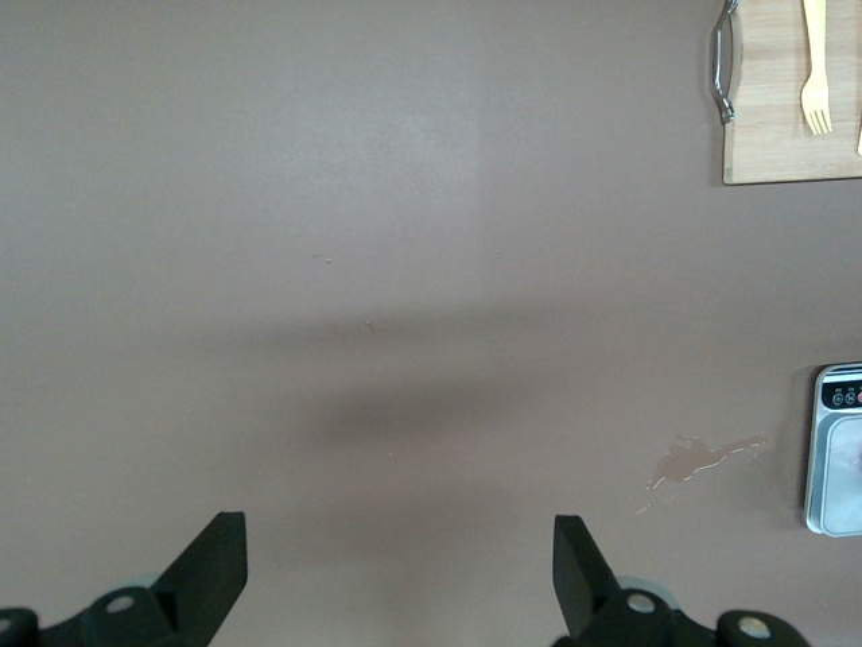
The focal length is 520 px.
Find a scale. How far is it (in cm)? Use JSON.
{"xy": [833, 492], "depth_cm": 58.3}
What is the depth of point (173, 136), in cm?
48.6
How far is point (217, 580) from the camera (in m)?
0.131
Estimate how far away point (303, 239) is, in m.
0.514
